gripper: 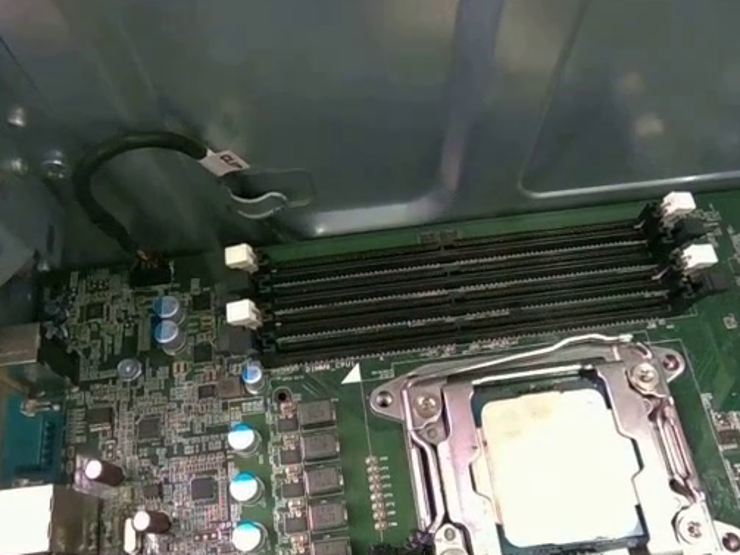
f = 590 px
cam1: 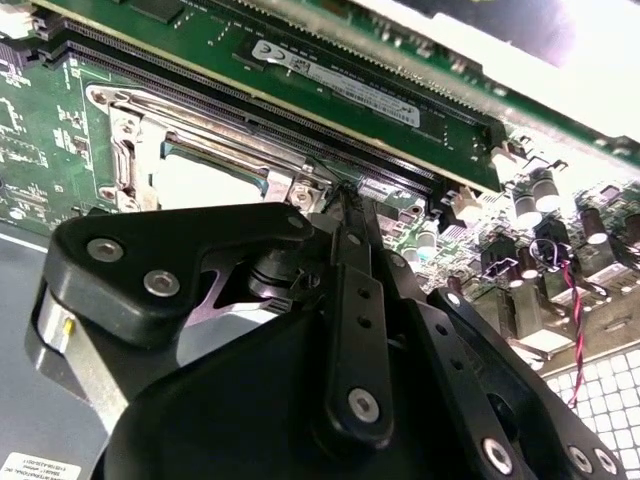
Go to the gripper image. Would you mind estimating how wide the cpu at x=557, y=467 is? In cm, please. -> 4.4
